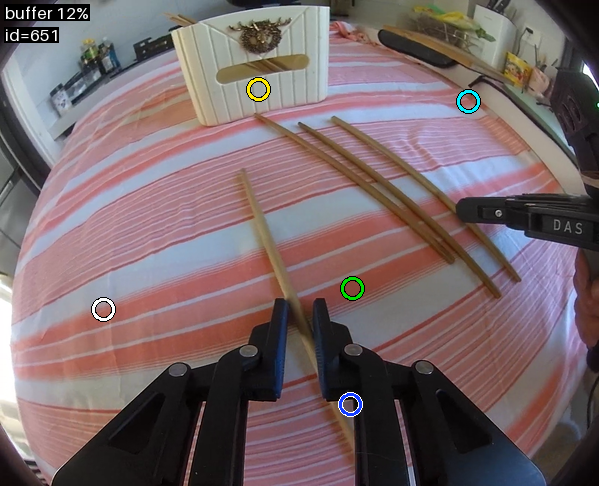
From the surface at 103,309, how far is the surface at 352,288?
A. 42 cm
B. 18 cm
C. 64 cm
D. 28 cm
B
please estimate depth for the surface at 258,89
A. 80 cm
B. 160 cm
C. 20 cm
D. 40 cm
C
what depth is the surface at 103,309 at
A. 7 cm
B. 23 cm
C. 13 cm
C
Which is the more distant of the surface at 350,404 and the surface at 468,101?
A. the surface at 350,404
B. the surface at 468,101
B
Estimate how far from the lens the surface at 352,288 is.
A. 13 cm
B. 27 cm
A
